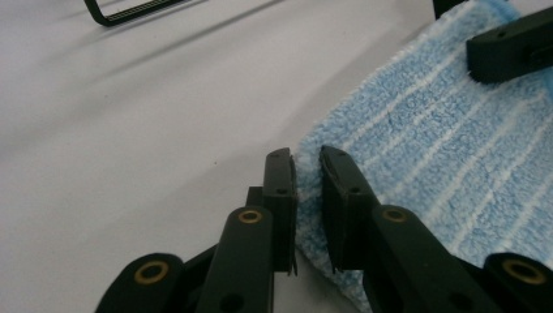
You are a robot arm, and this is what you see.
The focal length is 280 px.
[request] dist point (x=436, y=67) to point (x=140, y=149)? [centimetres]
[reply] About 12.8 centimeters
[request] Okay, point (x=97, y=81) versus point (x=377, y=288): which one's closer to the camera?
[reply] Point (x=377, y=288)
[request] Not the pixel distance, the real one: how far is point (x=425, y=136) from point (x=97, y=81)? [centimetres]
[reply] About 13.5 centimeters
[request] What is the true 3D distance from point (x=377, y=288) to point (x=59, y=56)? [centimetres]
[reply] About 14.7 centimeters
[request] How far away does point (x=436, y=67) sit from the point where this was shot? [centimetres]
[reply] About 12.1 centimeters
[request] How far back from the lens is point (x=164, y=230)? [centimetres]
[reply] About 9.9 centimeters
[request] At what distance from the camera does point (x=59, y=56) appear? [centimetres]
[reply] About 12.0 centimeters
